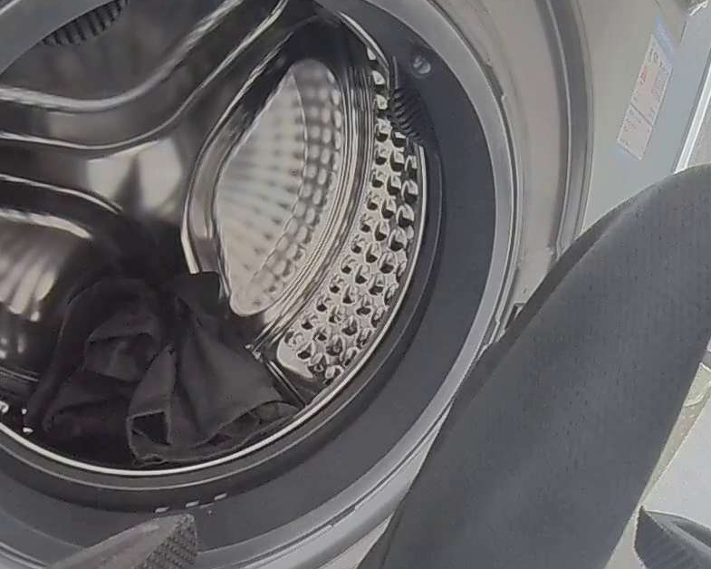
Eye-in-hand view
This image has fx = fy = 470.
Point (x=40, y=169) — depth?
I'd say 14.1 inches.

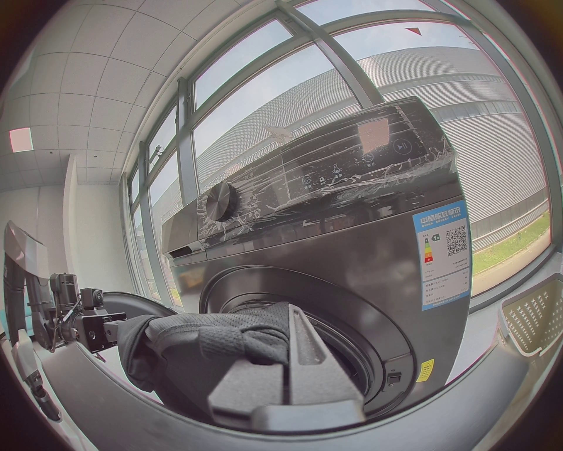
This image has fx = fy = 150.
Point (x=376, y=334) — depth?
I'd say 5.9 inches.

